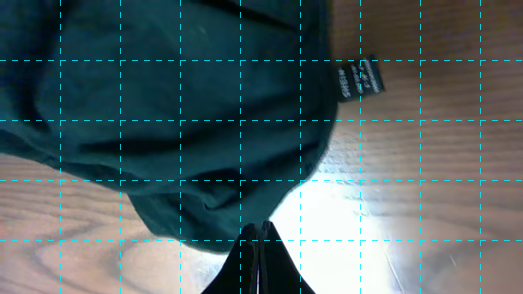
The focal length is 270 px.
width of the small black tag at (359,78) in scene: 2.2cm
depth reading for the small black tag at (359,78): 14.7cm
